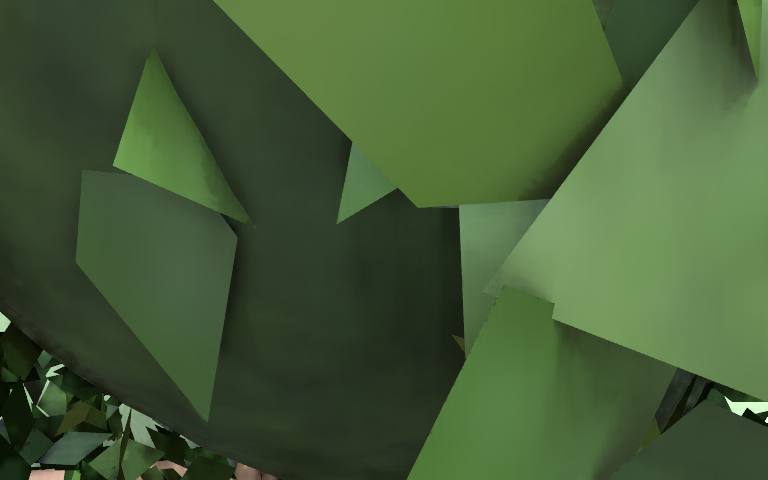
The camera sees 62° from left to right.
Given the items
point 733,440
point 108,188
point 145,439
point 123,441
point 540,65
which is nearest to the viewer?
point 540,65

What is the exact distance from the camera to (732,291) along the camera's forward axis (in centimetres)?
14.6

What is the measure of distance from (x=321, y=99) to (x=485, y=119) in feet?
0.125

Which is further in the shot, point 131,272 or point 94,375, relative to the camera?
point 94,375

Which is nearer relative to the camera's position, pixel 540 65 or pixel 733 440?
pixel 540 65

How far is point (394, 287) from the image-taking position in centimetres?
24.3

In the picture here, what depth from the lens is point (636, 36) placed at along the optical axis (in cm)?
17.1

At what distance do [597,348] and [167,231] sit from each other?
0.142 m

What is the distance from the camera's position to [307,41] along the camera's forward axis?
0.113 metres

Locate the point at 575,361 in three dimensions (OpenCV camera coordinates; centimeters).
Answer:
(5.1, 3.2, 16.8)

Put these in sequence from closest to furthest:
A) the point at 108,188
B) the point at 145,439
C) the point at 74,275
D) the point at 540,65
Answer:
1. the point at 540,65
2. the point at 108,188
3. the point at 74,275
4. the point at 145,439

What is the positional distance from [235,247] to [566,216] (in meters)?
0.115

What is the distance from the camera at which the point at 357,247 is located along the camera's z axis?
0.231 meters

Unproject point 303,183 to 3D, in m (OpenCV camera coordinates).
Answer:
(-0.027, -0.019, 0.211)

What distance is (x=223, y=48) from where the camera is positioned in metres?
0.182

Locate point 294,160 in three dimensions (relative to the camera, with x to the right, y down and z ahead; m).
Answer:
(-0.029, -0.026, 0.205)

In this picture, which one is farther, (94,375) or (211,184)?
(94,375)

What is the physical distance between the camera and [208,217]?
8.38 inches

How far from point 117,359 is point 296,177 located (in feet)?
0.475

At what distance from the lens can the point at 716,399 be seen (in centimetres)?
120.8

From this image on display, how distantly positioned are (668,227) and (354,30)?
8.4 cm

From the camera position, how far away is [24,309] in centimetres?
29.2

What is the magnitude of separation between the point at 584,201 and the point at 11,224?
20.1cm
